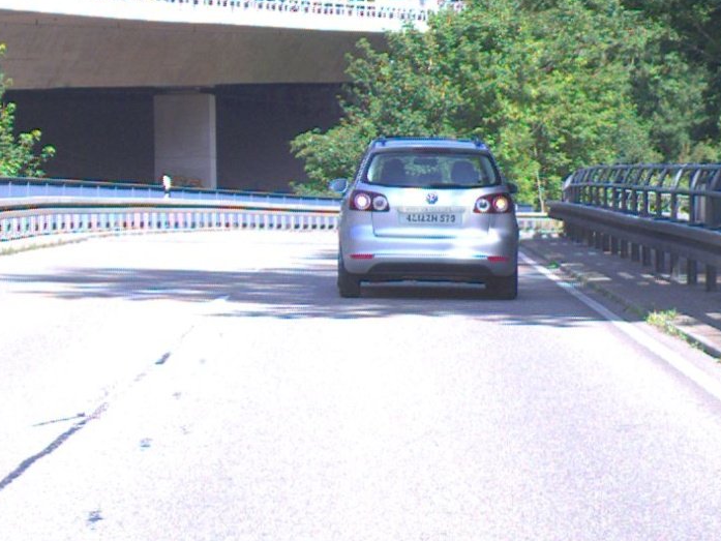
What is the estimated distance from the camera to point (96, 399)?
20.5m

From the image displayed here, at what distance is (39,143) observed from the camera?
72.5m

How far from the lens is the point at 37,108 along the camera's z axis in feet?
238

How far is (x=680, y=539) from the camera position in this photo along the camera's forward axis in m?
13.6

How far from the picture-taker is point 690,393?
21.1m

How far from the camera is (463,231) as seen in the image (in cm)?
3296
